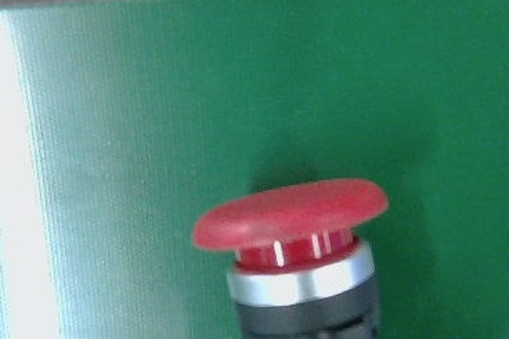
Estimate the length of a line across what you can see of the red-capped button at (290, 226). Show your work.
Physical size ≈ 4.0 cm
Edges: (195, 243), (380, 212)
Apparent size = √((380 − 195)² + (243 − 212)²) = 188 px
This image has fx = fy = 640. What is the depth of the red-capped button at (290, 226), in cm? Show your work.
Depth = focal length × physical size ÷ apparent size = 640 × 4.0 ÷ 188 = 13.6 cm
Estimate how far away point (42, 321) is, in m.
0.160
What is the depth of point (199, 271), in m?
0.158
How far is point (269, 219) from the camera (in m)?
0.126
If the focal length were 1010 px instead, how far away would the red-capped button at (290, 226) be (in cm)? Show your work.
Depth = focal length × physical size ÷ apparent size = 1010 × 4.0 ÷ 188 = 21.5 cm
